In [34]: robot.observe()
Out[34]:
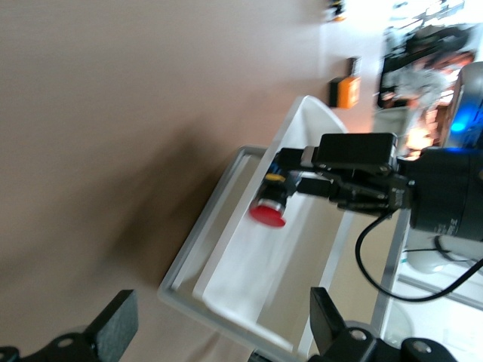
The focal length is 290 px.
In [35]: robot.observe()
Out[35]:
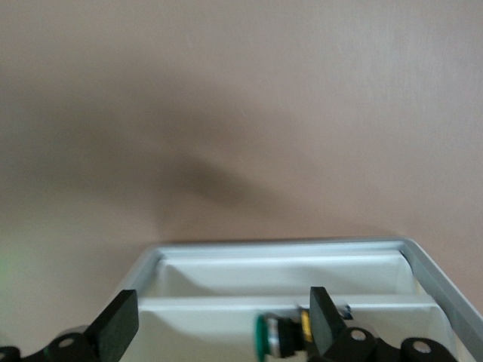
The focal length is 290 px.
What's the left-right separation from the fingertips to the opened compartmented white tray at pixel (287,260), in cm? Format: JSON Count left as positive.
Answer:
{"left_cm": -5.5}
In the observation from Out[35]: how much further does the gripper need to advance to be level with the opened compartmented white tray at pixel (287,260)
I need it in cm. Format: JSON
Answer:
{"result_cm": 13.7}
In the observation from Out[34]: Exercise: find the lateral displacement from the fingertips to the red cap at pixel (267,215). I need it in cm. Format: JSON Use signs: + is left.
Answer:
{"left_cm": -3.5}
